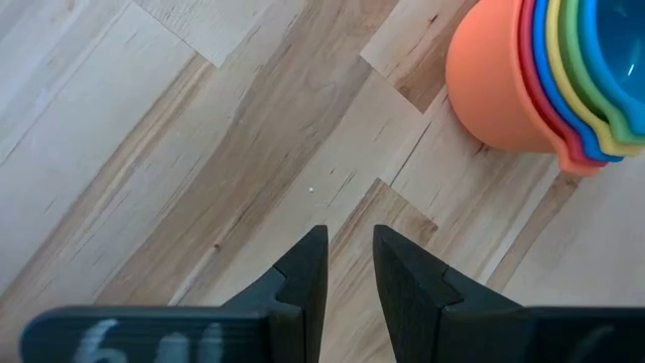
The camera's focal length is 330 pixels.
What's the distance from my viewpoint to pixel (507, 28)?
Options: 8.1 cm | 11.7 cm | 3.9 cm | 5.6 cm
11.7 cm
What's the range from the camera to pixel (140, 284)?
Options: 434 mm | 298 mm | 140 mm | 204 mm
140 mm
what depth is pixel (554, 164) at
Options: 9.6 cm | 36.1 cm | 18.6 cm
18.6 cm
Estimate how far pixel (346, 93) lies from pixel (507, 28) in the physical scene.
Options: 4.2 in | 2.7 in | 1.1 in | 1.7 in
2.7 in
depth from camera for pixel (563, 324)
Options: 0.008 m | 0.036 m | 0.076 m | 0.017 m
0.036 m
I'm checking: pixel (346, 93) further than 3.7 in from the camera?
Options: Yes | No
Yes
